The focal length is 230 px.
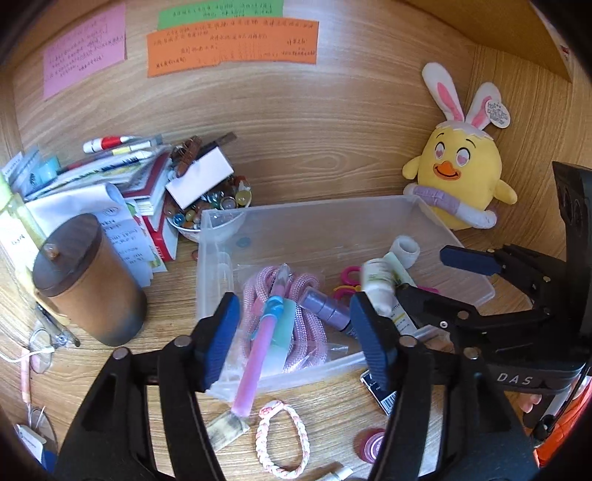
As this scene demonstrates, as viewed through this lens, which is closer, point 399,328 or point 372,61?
point 399,328

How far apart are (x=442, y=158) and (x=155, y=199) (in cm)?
38.3

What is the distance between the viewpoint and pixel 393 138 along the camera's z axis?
1.089 ft

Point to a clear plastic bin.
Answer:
(310, 222)

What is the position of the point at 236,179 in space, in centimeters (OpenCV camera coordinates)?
(-7.6, -7.7, 27.9)

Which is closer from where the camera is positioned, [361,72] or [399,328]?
[399,328]

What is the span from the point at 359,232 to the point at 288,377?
0.203 meters

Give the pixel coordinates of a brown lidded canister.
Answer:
(85,281)

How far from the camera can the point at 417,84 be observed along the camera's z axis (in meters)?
0.264

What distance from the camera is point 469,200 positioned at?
9.99 inches

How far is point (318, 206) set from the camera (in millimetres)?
230

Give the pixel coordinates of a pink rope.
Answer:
(299, 333)

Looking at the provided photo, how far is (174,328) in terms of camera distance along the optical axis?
0.196 m

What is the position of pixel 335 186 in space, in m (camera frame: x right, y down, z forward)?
(0.066, -0.088, 0.369)

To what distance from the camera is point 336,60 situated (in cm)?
22.6

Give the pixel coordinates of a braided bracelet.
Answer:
[283, 440]

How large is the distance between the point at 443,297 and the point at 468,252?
66 millimetres

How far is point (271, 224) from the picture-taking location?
233mm

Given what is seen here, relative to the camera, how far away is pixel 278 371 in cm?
14.8

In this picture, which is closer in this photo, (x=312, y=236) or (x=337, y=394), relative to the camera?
(x=337, y=394)

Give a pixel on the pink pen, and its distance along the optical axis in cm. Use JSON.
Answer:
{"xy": [261, 347], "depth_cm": 12.4}

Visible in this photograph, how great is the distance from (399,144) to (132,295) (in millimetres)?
436
